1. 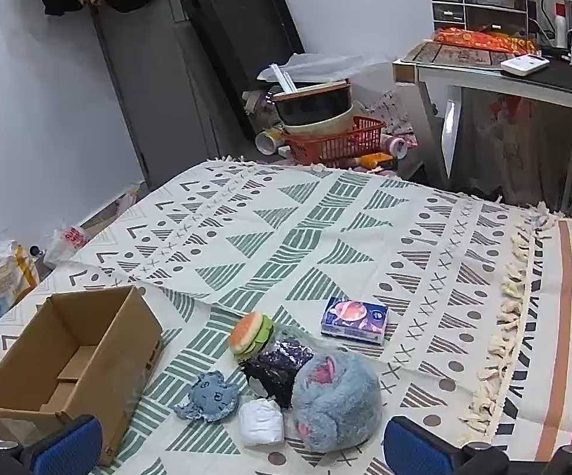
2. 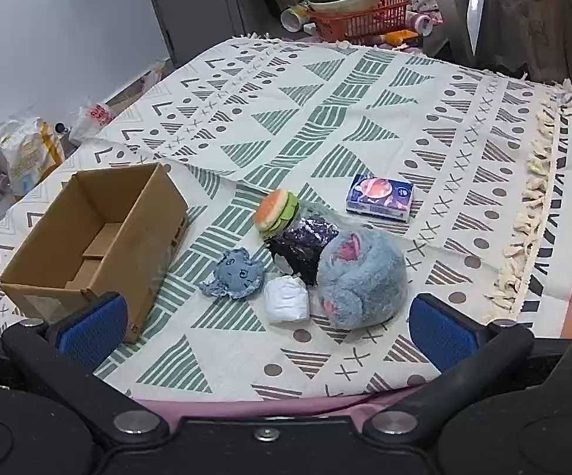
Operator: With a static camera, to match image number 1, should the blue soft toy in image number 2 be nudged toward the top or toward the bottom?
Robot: toward the bottom
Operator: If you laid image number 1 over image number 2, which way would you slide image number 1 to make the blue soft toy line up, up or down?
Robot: up
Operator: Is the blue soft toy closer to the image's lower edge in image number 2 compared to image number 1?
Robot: no
